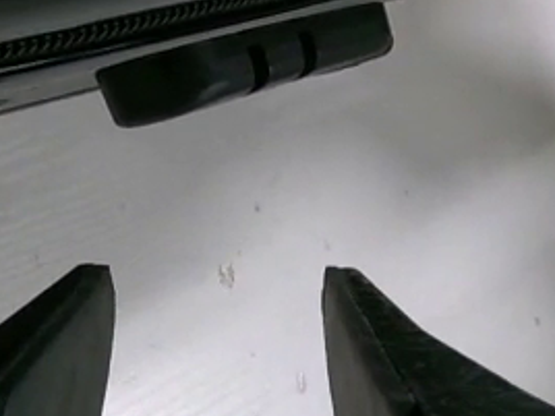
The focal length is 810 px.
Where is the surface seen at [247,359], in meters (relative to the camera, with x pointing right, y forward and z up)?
(-0.010, 0.257, -0.048)

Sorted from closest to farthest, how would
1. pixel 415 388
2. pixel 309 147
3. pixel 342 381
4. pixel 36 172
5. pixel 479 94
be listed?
pixel 415 388, pixel 342 381, pixel 36 172, pixel 309 147, pixel 479 94

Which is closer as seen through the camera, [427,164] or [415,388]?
[415,388]

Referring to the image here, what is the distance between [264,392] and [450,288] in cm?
10.7

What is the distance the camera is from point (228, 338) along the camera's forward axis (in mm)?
254

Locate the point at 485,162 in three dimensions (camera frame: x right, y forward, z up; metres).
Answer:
(0.093, 0.365, 0.021)

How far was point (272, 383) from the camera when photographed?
0.262m

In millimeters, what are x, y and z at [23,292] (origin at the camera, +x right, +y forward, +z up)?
(-67, 211, -22)

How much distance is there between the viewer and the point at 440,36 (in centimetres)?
35.8

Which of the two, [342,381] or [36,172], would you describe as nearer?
[342,381]

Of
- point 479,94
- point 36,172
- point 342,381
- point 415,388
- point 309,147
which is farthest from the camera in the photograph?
point 479,94

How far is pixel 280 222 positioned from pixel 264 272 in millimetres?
19

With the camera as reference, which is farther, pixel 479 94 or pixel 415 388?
pixel 479 94

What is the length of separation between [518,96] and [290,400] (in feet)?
0.680

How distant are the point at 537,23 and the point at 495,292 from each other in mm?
153

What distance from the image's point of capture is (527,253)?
1.233ft

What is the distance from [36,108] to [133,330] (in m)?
0.069

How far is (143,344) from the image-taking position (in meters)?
0.233

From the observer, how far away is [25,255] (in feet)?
0.701

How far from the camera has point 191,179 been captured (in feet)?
0.835

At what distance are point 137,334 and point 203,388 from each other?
0.093ft

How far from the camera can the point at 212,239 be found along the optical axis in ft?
0.839

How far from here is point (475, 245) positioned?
349 mm
